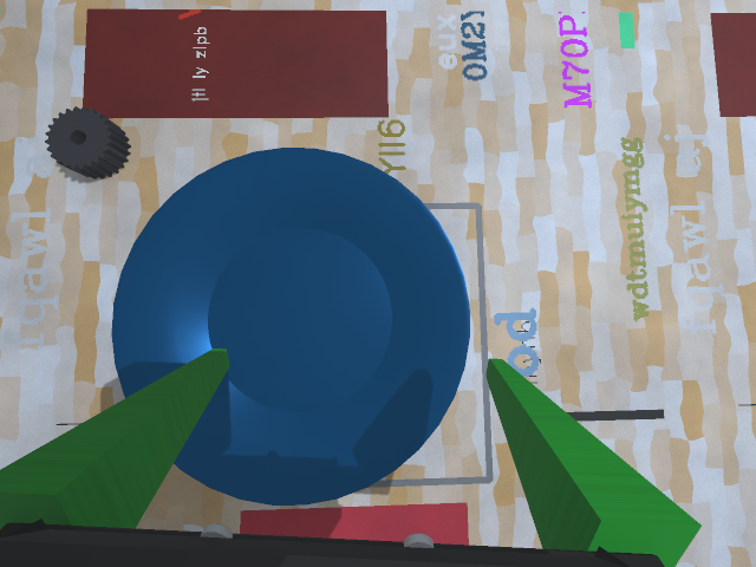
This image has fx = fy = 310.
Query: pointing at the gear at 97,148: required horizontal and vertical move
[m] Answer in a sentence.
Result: Shift it 0.141 m to the left and 0.077 m up.
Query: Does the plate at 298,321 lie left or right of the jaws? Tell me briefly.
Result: My answer: left.
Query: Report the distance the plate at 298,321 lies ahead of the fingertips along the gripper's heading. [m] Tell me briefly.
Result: 0.048 m ahead.
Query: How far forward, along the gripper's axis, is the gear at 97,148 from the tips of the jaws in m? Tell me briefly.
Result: Roughly 0.074 m ahead of the tips.
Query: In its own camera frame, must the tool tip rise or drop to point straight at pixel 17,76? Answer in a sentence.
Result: Shift up, then it points at pixel 17,76.
